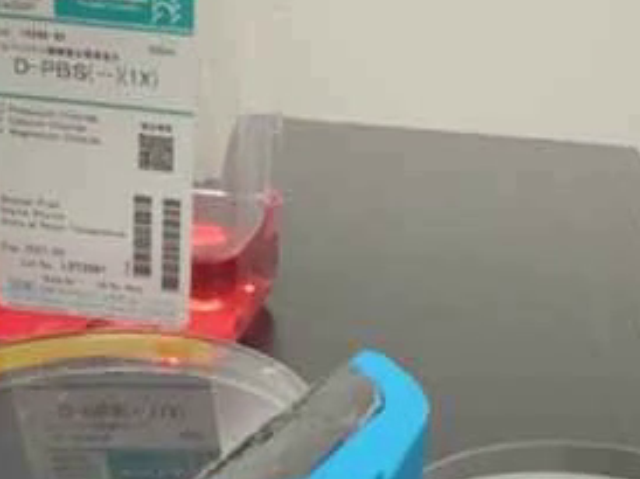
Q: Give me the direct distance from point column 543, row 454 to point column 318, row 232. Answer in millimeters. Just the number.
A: 230
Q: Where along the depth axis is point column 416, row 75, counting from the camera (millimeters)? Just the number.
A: 1052
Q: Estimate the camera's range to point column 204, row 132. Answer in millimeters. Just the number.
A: 271
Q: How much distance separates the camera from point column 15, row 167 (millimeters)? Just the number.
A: 275
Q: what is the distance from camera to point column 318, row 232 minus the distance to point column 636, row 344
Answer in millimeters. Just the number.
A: 104
